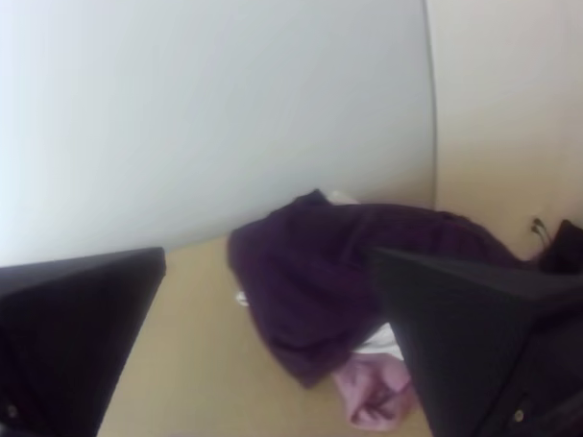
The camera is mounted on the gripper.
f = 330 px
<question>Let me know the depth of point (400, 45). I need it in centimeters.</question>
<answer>57.6 cm</answer>
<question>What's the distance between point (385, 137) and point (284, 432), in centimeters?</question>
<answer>59.3 cm</answer>
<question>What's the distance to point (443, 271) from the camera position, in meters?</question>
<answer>0.070 m</answer>
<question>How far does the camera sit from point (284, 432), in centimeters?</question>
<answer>27.1 cm</answer>
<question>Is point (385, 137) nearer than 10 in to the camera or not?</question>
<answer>no</answer>
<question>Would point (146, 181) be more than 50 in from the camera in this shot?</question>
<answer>no</answer>
